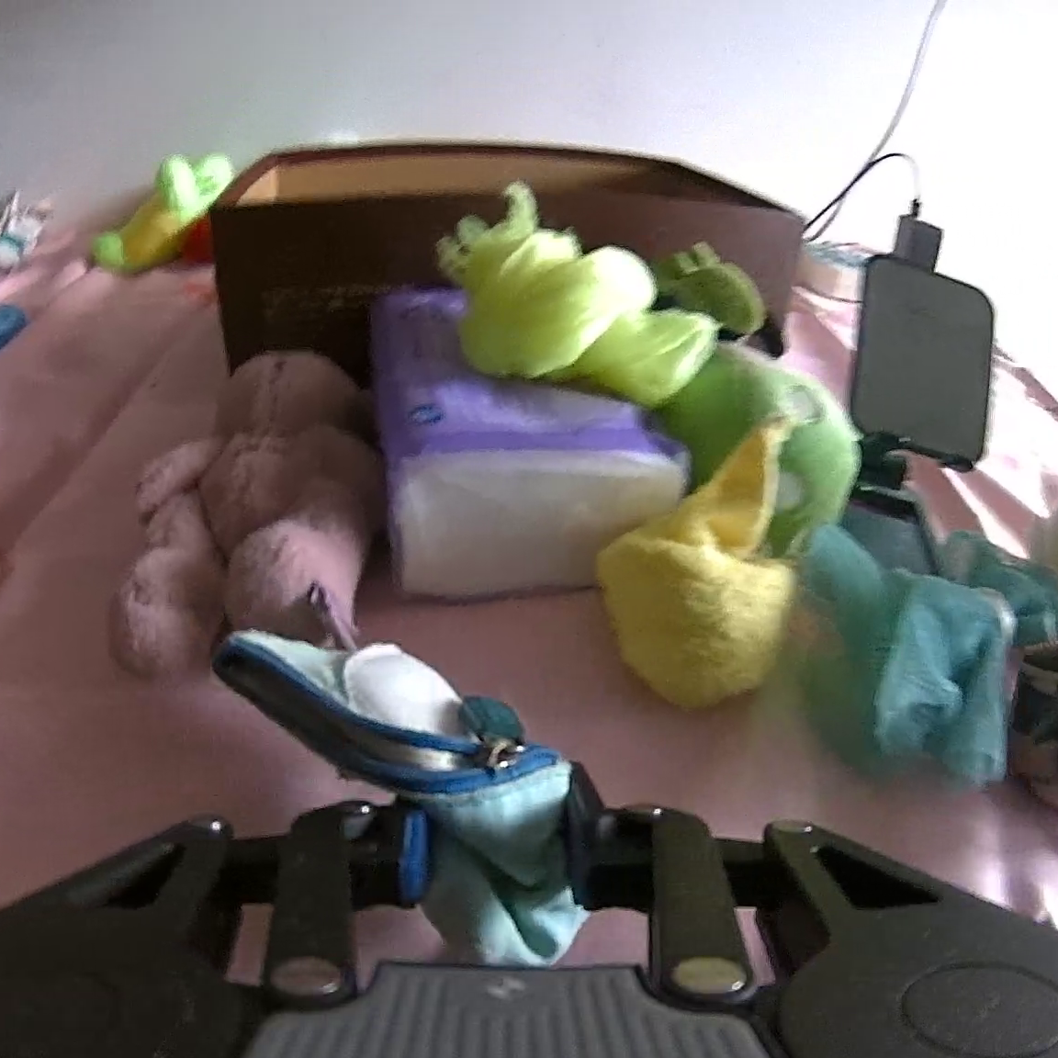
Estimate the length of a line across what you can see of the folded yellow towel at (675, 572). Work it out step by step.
True size ≈ 6.2 cm
Opposite edges: (597, 579), (792, 564)
Size in pixels = √((792 - 597)² + (579 - 564)²) = 196 px
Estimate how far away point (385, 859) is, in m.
0.094
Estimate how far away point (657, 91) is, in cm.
59.0
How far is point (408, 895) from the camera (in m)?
0.095
